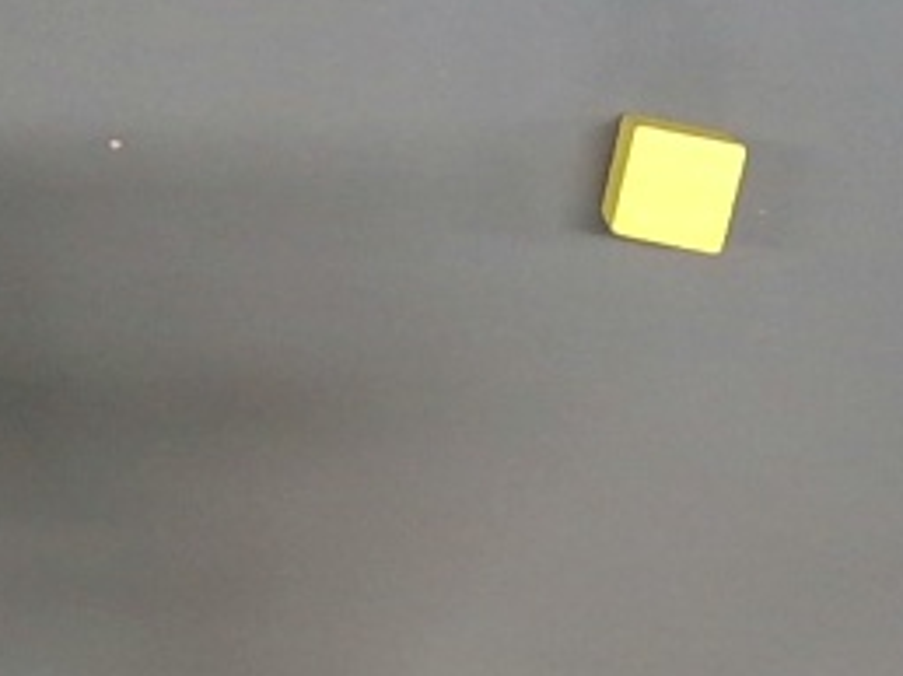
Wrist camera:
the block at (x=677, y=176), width Roughly 56 mm.
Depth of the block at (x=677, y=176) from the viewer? About 588 mm from the camera.
